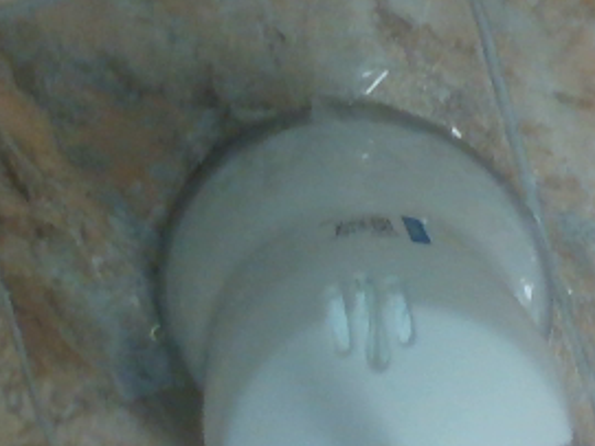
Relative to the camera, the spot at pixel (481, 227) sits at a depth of 435 millimetres.
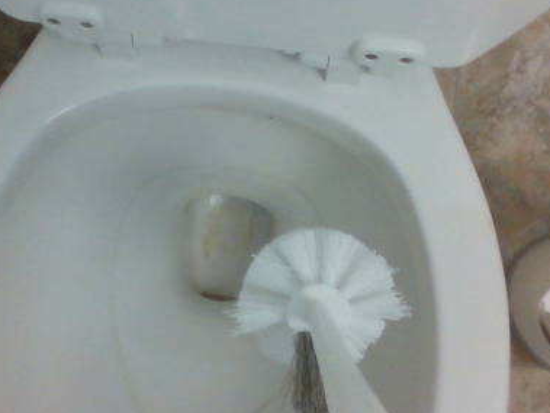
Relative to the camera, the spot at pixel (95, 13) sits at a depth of 484 millimetres.
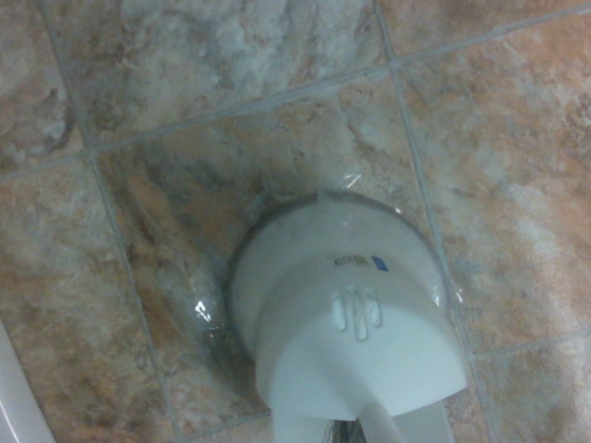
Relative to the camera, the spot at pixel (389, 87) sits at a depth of 469 millimetres.
